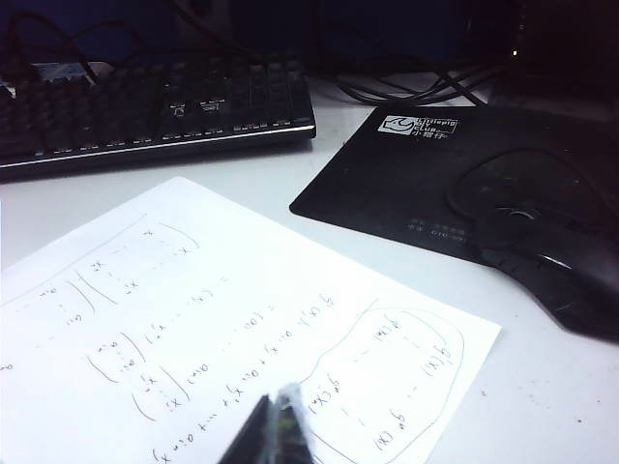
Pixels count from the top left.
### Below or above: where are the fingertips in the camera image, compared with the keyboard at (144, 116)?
Below.

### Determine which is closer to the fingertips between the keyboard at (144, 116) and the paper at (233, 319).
The paper.

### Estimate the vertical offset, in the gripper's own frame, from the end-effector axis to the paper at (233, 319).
Down by 102 mm.

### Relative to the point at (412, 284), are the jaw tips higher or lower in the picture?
Lower.

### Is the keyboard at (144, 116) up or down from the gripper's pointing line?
Down.

